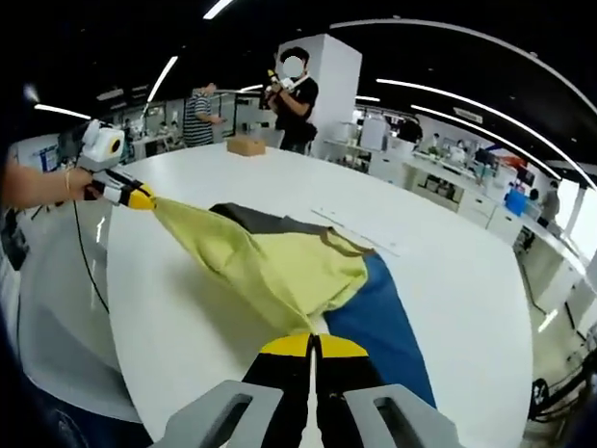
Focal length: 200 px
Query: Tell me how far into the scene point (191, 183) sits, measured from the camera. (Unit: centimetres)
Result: 74.1 cm
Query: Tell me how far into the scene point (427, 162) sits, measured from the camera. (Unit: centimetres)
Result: 250.5 cm
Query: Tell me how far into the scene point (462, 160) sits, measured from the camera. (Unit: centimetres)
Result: 377.8 cm
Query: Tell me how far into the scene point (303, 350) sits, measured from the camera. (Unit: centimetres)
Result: 8.1 cm
